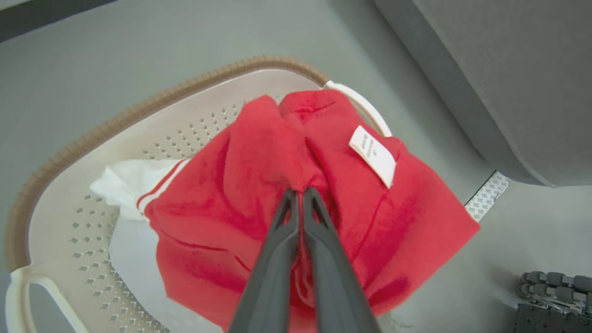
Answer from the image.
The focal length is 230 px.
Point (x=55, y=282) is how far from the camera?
Approximately 159 mm.
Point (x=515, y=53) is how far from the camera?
Approximately 266 mm.
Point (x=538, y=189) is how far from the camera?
Approximately 465 mm.
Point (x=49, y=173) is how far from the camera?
Approximately 157 mm.
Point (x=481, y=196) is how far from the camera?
Approximately 424 mm.
